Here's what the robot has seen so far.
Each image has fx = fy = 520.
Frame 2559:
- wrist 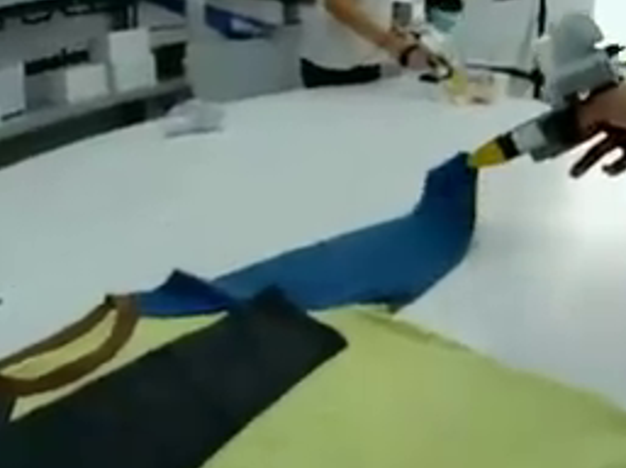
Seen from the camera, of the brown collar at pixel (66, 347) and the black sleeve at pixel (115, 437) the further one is the brown collar.
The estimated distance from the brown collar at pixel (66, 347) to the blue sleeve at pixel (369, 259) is 0.275 meters.
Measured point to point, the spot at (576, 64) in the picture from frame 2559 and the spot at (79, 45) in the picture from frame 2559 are 2.864 meters apart.
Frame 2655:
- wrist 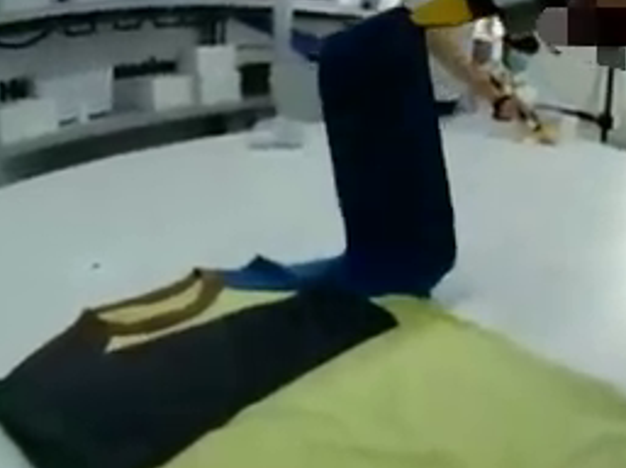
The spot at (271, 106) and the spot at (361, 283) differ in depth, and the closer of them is the spot at (361, 283).
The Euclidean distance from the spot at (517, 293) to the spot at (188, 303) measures 0.316 meters.
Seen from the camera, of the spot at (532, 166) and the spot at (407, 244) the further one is the spot at (532, 166).
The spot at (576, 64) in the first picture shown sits 0.412 meters from the camera.
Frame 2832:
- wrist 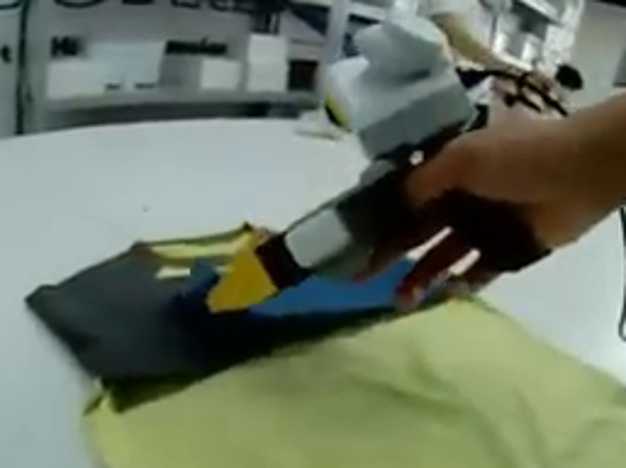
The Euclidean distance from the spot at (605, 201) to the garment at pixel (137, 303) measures 0.310 meters.
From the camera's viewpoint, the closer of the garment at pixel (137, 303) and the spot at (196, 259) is the garment at pixel (137, 303).
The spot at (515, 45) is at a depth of 3.903 meters.
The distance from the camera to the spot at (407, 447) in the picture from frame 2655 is 0.284 meters.
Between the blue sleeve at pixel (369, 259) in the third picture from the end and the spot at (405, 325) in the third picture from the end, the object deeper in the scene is the blue sleeve at pixel (369, 259) in the third picture from the end.
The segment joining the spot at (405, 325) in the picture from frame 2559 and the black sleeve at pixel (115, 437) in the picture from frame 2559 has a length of 0.216 meters.
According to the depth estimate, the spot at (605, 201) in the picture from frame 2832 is 0.248 meters from the camera.
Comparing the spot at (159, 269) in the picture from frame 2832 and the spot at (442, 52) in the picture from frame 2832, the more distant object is the spot at (159, 269) in the picture from frame 2832.
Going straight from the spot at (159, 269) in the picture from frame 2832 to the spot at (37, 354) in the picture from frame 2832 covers 0.141 meters.
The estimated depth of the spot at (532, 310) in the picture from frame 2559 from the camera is 0.405 meters.
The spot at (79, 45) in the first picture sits 2.626 meters from the camera.
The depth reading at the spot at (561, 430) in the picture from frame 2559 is 0.275 meters.
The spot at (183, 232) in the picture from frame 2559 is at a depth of 0.551 meters.
